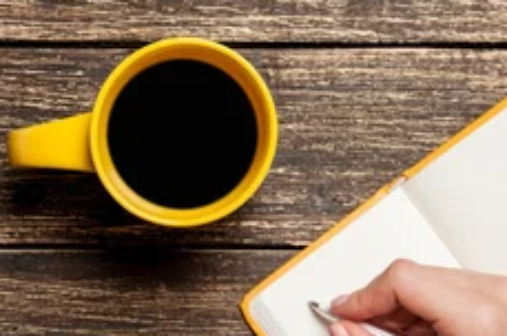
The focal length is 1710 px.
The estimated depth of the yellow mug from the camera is 74.4 centimeters.
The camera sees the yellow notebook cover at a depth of 79.5 centimeters.
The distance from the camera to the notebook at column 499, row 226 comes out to 79.2 centimeters.
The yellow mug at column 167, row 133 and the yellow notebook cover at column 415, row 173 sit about 12.7 centimeters from each other.
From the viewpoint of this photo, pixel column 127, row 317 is 80.0 centimeters away.
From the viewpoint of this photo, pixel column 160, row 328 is 79.9 centimeters away.
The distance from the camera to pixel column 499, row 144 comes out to 79.3 centimeters.
